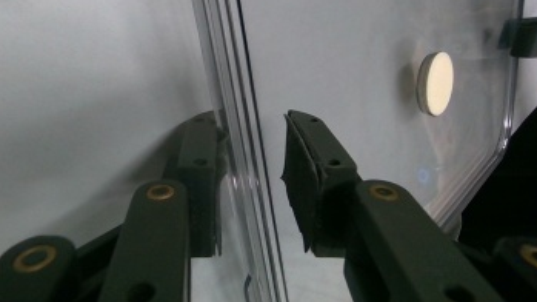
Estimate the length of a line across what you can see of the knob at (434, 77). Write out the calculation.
Actual span ≈ 3.7 cm
Opposite edges: (434, 53), (434, 116)
Span in pixels = 116 − 53 = 63 px
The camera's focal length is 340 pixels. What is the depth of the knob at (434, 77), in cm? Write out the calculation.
Distance = focal length × actual span / span in pixels = 340 × 3.7 / 63 = 20.0 cm
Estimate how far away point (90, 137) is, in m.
0.073
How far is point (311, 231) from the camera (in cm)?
7.8
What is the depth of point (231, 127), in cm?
9.6
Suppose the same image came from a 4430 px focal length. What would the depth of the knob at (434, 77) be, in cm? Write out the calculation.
Distance = focal length × actual span / span in pixels = 4430 × 3.7 / 63 = 260.2 cm
